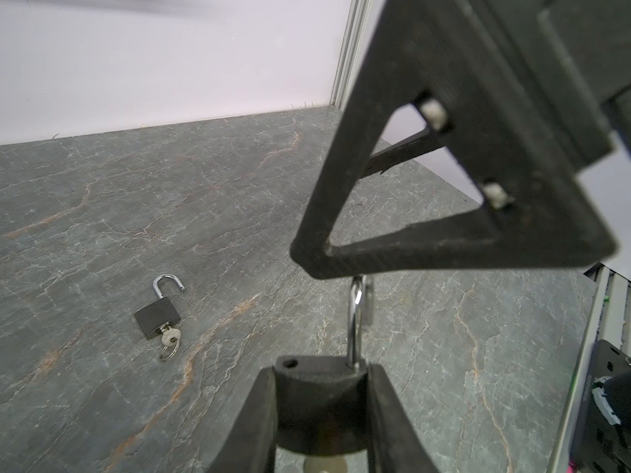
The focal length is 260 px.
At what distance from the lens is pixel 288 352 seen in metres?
0.28

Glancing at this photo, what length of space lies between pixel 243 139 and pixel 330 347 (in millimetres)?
422

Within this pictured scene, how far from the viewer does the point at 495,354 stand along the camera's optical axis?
32.6cm

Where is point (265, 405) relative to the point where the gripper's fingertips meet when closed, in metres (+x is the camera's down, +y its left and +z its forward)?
(-0.005, 0.013, -0.020)

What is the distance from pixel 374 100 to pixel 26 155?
1.817 feet

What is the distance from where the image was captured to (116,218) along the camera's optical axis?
0.34 meters

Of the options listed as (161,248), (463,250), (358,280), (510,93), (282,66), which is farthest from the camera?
(282,66)

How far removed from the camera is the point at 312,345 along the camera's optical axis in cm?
28.6

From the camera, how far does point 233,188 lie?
0.43 metres

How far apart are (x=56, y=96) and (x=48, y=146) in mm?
79

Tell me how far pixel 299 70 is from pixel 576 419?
30.77 inches

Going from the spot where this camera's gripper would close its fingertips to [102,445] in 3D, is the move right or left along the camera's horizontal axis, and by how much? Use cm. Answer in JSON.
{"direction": "left", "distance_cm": 16.0}

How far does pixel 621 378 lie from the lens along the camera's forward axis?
0.959 ft

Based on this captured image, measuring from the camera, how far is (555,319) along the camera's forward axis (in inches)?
15.14

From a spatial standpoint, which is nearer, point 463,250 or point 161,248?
point 463,250

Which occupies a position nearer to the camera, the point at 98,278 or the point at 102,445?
the point at 102,445

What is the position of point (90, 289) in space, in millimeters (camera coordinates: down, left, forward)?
(52, 234, 277)

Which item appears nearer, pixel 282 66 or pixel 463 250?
pixel 463 250

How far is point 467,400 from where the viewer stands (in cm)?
28.1

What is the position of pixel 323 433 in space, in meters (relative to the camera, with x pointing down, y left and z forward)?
(0.057, -0.003, 0.083)

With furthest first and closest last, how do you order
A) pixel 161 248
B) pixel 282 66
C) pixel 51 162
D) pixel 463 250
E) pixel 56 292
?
pixel 282 66 → pixel 51 162 → pixel 161 248 → pixel 56 292 → pixel 463 250

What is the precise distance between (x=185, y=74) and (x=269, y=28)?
20.7cm

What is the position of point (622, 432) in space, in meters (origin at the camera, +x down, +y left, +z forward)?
(0.192, -0.320, 0.278)

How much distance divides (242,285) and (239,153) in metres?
0.28

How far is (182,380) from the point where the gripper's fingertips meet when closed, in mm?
202

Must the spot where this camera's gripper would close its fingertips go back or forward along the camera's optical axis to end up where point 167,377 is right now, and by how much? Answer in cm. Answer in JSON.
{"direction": "forward", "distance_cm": 14.5}

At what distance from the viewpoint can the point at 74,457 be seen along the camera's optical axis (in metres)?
0.20
